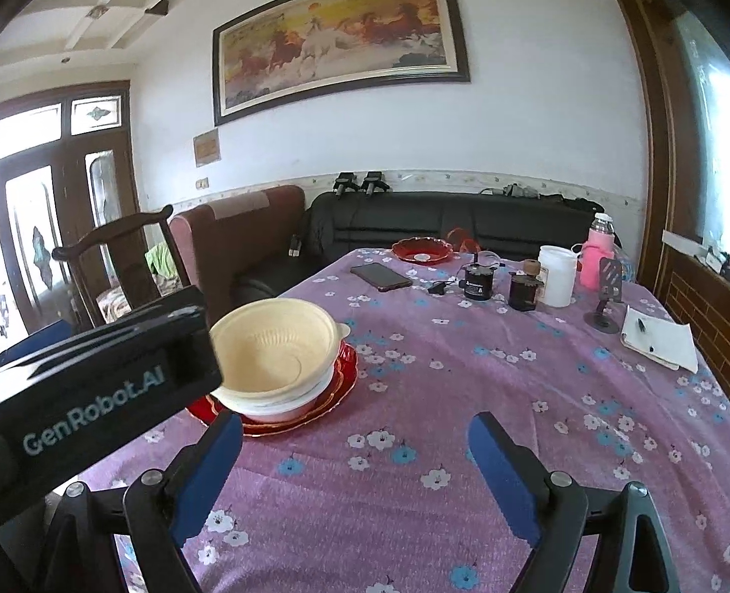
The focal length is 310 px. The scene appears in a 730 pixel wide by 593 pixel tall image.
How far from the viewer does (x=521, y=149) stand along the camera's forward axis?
1.50 meters

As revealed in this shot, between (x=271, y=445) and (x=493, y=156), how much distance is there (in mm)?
1848

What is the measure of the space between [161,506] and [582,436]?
0.36 metres

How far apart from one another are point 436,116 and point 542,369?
1715 mm

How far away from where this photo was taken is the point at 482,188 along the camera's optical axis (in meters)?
1.68

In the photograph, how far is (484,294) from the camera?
0.57 m

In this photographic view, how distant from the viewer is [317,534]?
0.19m

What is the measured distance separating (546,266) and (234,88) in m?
2.48

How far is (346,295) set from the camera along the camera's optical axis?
2.001 feet

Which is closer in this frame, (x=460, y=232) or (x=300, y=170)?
(x=460, y=232)

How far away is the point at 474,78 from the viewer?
1.41m

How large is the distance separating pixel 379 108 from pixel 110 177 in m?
2.69

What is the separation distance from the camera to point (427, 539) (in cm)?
17.9

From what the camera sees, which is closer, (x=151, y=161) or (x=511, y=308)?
(x=511, y=308)

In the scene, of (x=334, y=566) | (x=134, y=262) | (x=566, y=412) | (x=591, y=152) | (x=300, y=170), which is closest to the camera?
(x=334, y=566)

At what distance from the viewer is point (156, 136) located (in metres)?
2.23

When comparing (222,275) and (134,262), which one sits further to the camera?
(222,275)

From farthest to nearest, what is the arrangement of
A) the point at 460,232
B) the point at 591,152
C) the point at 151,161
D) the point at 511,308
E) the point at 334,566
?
the point at 151,161 → the point at 591,152 → the point at 460,232 → the point at 511,308 → the point at 334,566

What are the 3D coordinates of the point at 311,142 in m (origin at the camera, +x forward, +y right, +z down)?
(1.897, -0.354, -1.058)

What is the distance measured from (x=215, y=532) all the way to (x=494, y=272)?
0.61 metres

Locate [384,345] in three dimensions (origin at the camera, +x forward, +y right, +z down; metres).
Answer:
(0.445, 0.028, 0.071)

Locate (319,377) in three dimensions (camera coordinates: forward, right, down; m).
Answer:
(0.268, -0.041, 0.073)

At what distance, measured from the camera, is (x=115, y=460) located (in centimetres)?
22.1
